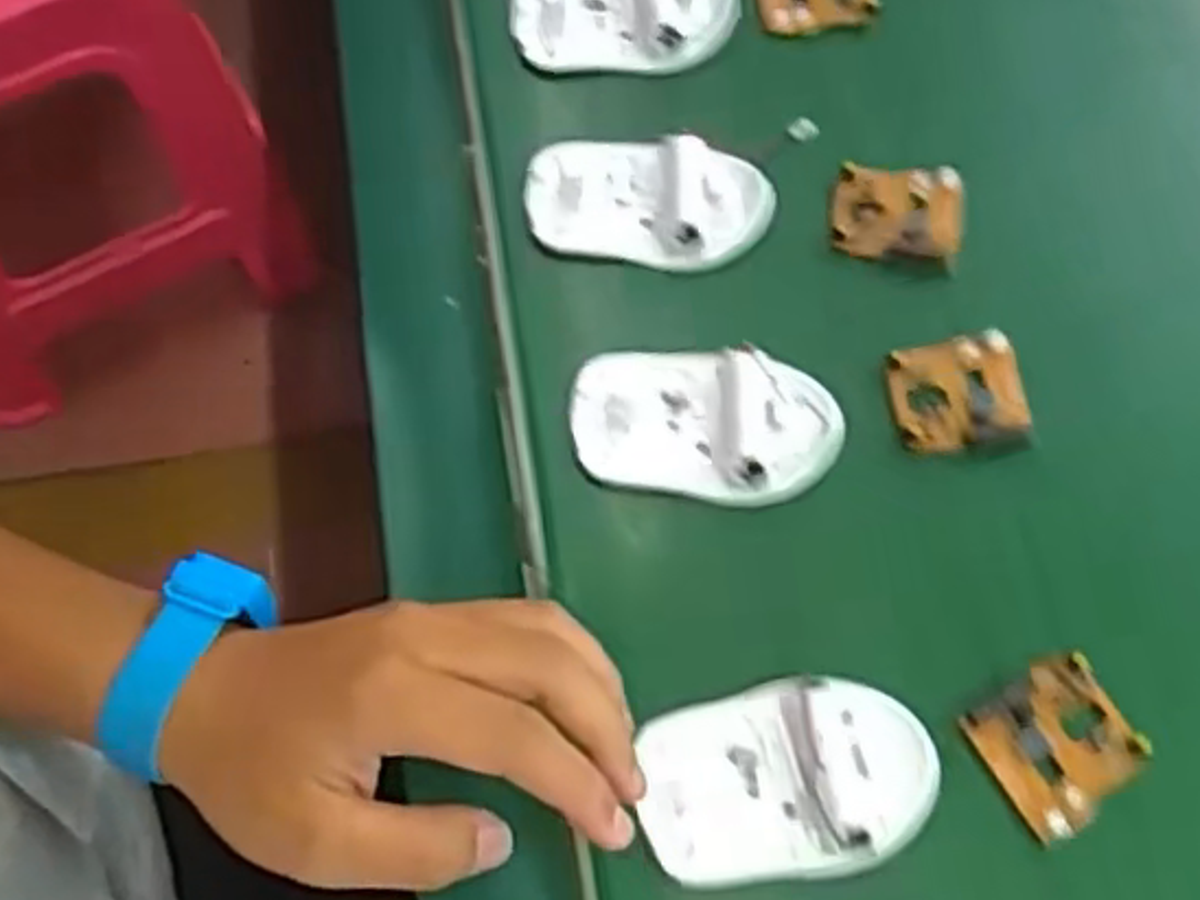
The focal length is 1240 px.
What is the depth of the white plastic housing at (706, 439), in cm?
47.1
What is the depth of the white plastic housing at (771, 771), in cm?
41.0
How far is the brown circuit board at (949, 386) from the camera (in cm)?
48.0
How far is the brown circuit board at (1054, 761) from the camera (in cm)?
42.1
